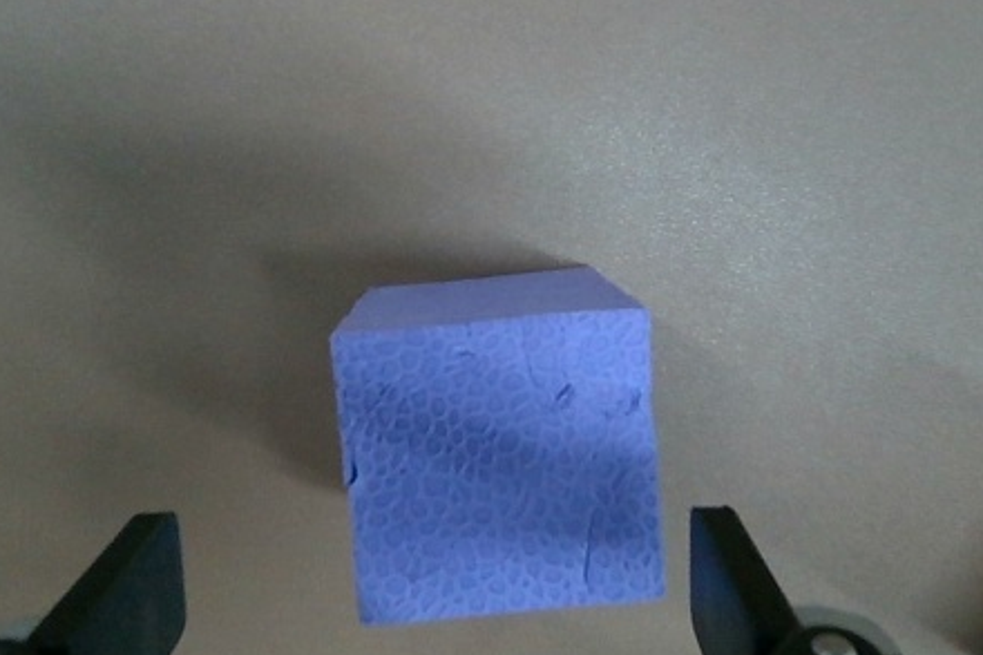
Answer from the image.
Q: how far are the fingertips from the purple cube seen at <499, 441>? 0.7 inches
